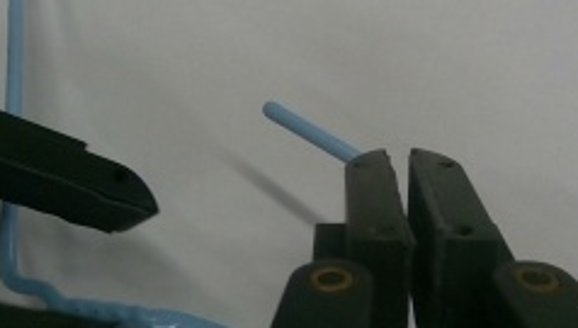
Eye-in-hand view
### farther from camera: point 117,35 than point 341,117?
yes

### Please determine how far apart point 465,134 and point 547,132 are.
roughly 1 inch

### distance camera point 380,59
roughly 7 inches

